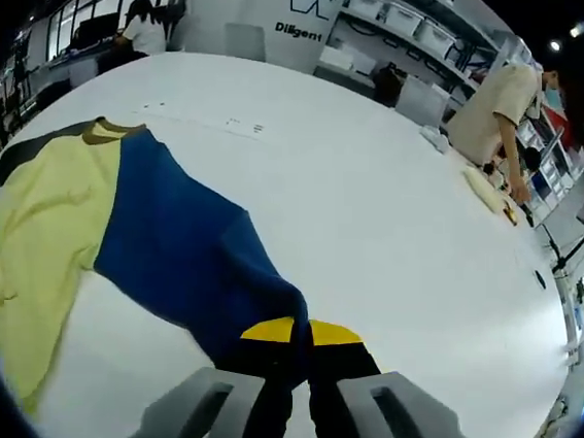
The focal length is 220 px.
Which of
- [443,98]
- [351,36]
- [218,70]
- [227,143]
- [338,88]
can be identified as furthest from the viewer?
[351,36]

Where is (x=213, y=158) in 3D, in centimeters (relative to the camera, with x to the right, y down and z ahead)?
(-9.6, -7.5, 24.8)

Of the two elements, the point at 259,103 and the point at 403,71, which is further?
the point at 403,71

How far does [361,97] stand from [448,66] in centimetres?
143.3

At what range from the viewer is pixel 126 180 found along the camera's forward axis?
0.183 metres

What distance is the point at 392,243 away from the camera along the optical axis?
9.45 inches

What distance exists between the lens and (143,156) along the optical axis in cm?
21.0

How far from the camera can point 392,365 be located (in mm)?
145

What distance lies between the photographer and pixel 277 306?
12.4 cm

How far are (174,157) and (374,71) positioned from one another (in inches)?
89.13

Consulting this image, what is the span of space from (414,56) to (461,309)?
2625mm

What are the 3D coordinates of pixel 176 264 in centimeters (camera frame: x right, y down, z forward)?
(-9.2, 3.6, 15.3)

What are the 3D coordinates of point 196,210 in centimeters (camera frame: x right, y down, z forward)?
(-8.8, -0.8, 18.7)

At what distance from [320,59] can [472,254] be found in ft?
5.866

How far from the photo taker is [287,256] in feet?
0.630

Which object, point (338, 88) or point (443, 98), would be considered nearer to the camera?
point (338, 88)

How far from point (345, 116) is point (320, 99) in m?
0.099

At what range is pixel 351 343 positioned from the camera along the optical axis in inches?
3.08

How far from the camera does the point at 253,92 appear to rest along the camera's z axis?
428 millimetres

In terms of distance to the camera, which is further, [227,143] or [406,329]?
[227,143]

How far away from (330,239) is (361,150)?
228 mm

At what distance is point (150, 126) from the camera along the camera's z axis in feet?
0.851

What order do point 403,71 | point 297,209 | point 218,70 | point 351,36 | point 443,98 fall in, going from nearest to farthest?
point 297,209, point 218,70, point 443,98, point 351,36, point 403,71
